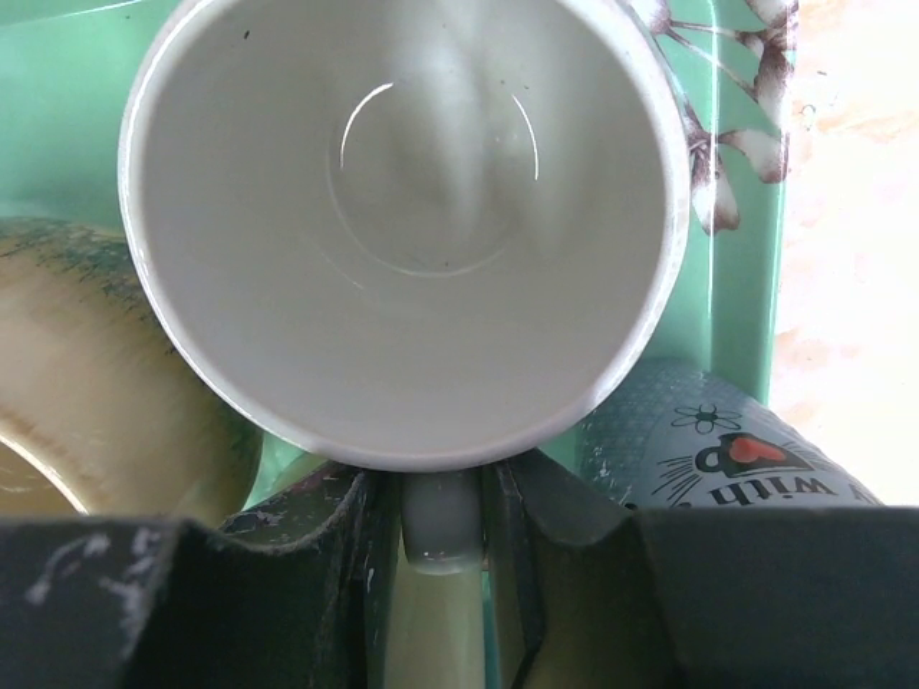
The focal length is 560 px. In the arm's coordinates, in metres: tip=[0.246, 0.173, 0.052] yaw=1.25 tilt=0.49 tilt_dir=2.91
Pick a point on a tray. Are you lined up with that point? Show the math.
Tray: at (72, 53)
Where the gripper would land: (445, 425)
Error right in the image ~ -0.100 m
Error up in the image ~ 0.091 m
Image right, in the arm's axes = (cos(yaw), sin(yaw)) = (cos(1.25), sin(1.25)) = (0.315, 0.949)
Image up, in the arm's axes = (-sin(yaw), cos(yaw)) = (-0.949, 0.315)
Move = error right * image right + error up * image up = -0.100 * (0.315, 0.949) + 0.091 * (-0.949, 0.315) = (-0.118, -0.066) m
Goal = tip + move = (0.246, 0.173) + (-0.118, -0.066) = (0.128, 0.107) m
Distance to move = sqrt((-0.118)**2 + (-0.066)**2) = 0.135 m
Lined up (within 0.02 m)? 0.135 >= 0.02, so no
